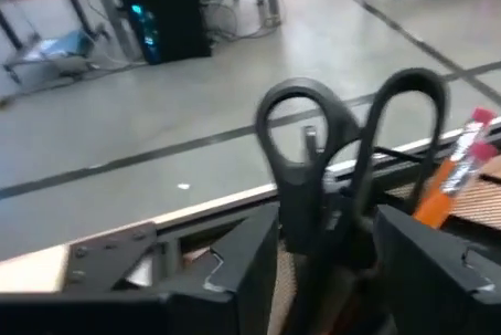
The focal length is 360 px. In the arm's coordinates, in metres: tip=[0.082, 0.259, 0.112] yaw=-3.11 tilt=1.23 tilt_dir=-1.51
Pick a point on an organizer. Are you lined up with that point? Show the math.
Organizer: at (498, 208)
Spot straight below the gripper: (338, 301)
Gap right in the image ≈ 0.129 m
Gap up in the image ≈ 0.114 m
Image right, in the arm's axes = (cos(yaw), sin(yaw)) = (cos(-3.11), sin(-3.11)) = (-1.000, -0.032)
Image up, in the arm's axes = (-sin(yaw), cos(yaw)) = (0.032, -1.000)
Move = gap right × image right + gap up × image up = 0.129 × (-1.000, -0.032) + 0.114 × (0.032, -1.000) = (-0.125, -0.118) m
Goal = tip + move = (0.082, 0.259) + (-0.125, -0.118) = (-0.043, 0.141) m
Length of the move = √((-0.125)² + (-0.118)²) = 0.172 m
Lined up (within 0.02 m)? 0.172 ≥ 0.02, so no
